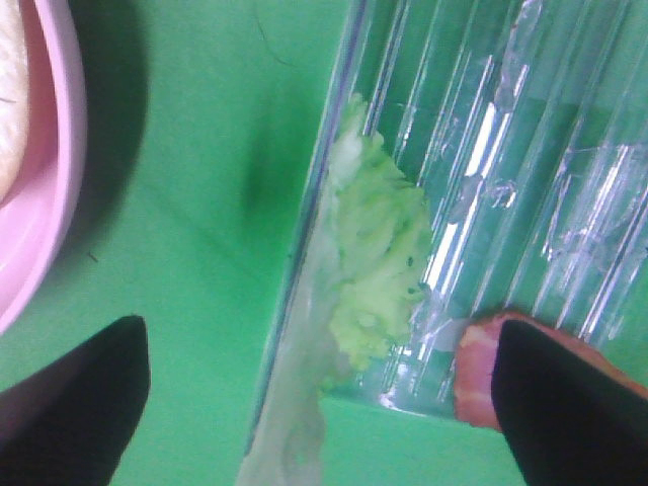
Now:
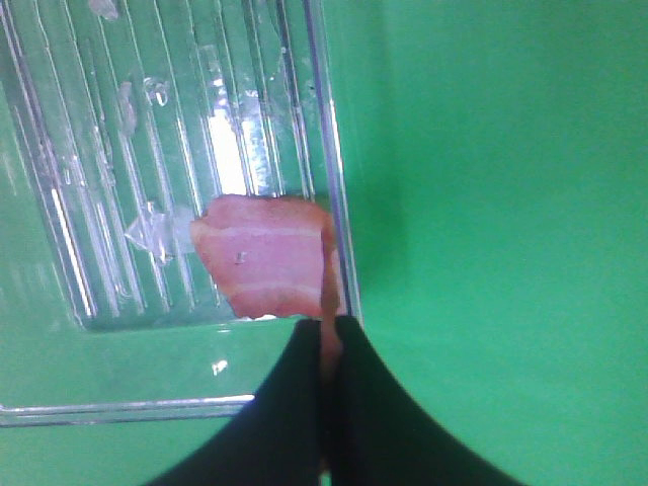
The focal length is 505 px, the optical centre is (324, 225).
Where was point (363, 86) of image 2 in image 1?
out of view
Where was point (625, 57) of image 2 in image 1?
out of view
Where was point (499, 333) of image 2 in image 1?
out of view
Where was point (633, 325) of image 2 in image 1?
out of view
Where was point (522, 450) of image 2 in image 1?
out of view
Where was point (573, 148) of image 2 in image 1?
out of view
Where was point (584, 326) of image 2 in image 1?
out of view
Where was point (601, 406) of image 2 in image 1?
out of view
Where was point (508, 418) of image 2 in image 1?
out of view
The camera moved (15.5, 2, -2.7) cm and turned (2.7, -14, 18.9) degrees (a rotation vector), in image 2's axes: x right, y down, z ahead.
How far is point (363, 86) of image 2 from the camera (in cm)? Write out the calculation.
In image 1: out of view, so can't triangulate
Depth by eye ≈ 18.4 cm
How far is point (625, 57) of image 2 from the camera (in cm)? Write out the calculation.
In image 1: out of view, so can't triangulate
Depth by eye ≈ 17.4 cm
